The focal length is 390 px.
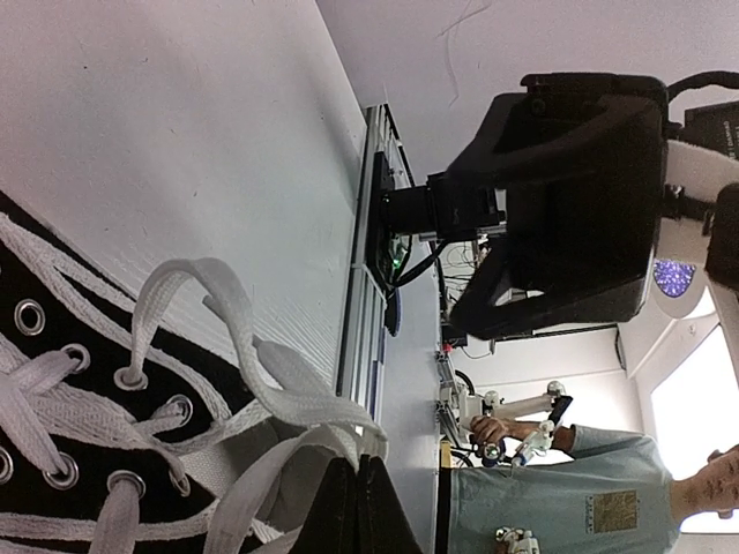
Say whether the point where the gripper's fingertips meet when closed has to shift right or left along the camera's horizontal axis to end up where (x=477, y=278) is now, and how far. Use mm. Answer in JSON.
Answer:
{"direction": "right", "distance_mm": 39}

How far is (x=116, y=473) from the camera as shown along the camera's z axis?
6.4cm

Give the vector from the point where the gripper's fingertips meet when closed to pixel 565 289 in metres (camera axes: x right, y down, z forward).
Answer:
(0.067, -0.046, 0.023)

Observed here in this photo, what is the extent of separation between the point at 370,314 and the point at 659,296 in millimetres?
3505

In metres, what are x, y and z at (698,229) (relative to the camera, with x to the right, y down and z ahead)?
(0.141, -0.017, 0.122)

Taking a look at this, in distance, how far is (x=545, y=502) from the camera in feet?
2.677

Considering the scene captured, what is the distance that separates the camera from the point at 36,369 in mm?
65

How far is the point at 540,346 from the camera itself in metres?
4.306

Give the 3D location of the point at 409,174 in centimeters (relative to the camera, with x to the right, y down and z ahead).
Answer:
(9.2, -17.7, 71.5)

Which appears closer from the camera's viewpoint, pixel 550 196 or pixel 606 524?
pixel 550 196

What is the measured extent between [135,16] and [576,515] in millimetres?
1167

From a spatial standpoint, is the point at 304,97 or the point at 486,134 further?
the point at 304,97

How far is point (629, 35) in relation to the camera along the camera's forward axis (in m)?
0.409

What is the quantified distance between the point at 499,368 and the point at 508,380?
181 mm

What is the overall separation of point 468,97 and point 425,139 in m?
0.109

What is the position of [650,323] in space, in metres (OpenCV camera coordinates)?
(3.020, 0.558, 3.294)

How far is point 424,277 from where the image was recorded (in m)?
0.813

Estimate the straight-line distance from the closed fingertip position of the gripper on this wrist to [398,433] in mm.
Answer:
439

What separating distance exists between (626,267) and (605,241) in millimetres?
13

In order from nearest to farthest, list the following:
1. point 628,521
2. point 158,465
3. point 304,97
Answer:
point 158,465 → point 304,97 → point 628,521

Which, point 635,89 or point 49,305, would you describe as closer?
point 49,305

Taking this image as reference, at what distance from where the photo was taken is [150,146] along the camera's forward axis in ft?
0.545

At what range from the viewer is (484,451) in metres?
0.936

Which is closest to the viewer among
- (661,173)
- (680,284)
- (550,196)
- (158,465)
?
(158,465)

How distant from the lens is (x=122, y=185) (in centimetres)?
14.9

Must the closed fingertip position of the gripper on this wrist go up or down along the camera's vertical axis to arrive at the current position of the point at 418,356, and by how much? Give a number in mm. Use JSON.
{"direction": "down", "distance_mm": 98}

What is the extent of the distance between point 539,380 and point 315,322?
4.391m
